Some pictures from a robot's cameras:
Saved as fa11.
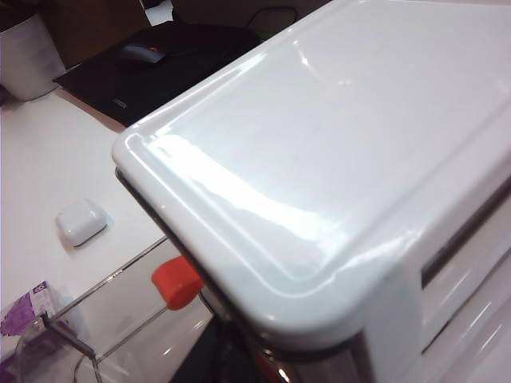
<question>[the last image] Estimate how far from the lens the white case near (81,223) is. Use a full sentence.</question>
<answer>The z-distance from the camera to the white case near (81,223) is 14.6 inches.</answer>
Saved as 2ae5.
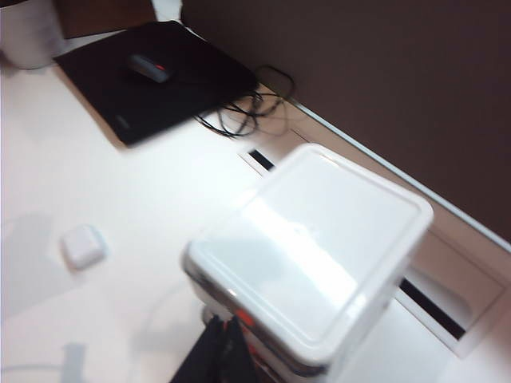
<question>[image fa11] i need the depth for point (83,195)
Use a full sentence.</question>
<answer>The depth at point (83,195) is 17.5 inches.</answer>
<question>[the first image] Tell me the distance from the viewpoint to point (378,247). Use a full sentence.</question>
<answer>From where the picture was taken, point (378,247) is about 3.4 inches away.</answer>
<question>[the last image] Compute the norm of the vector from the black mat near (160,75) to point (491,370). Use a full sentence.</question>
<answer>Measured point to point, the black mat near (160,75) and point (491,370) are 26.0 inches apart.</answer>
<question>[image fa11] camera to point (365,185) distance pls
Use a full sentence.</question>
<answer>The depth of point (365,185) is 4.1 inches.</answer>
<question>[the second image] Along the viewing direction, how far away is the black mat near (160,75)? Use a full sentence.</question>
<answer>Along the camera's viewing axis, the black mat near (160,75) is 26.9 inches out.</answer>
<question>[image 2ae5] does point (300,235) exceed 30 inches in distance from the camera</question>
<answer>No.</answer>
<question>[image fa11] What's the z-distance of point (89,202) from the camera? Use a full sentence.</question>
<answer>The depth of point (89,202) is 15.5 inches.</answer>
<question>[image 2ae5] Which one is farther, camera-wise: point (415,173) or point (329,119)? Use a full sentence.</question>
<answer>In terms of distance to the camera, between point (415,173) and point (329,119) the larger belongs to point (329,119).</answer>
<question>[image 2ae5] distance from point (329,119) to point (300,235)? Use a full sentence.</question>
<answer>The segment joining point (329,119) and point (300,235) has a length of 13.9 inches.</answer>
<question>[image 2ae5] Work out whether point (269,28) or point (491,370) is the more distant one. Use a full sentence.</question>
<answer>Of point (269,28) and point (491,370), the more distant from the viewpoint is point (269,28).</answer>
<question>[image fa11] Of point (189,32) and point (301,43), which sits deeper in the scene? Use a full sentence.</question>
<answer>Out of point (189,32) and point (301,43), the one further from the camera is point (189,32).</answer>
